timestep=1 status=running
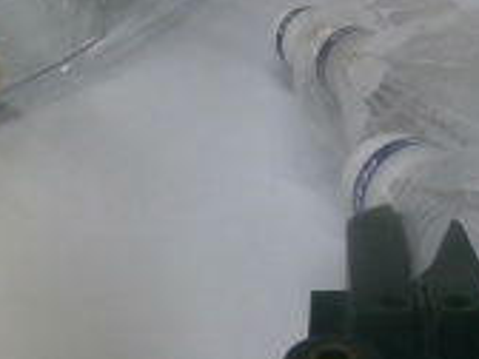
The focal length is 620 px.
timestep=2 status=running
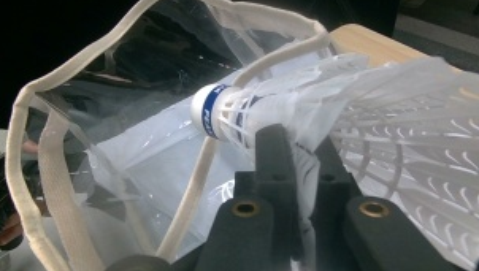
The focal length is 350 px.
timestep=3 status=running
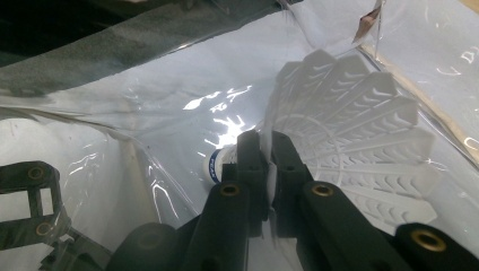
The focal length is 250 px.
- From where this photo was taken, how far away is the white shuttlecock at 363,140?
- Around 162 mm.
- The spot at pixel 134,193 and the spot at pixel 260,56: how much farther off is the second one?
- Around 56 mm.
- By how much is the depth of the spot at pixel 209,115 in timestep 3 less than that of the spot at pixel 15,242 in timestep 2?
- 106 mm.
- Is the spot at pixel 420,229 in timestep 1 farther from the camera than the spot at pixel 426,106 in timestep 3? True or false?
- False.
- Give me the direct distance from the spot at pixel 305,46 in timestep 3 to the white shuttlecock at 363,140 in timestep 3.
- Around 124 mm.
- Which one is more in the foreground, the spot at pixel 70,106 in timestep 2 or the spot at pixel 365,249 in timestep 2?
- The spot at pixel 365,249 in timestep 2.
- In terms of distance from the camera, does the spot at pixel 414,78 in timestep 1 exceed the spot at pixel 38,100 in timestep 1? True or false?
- False.
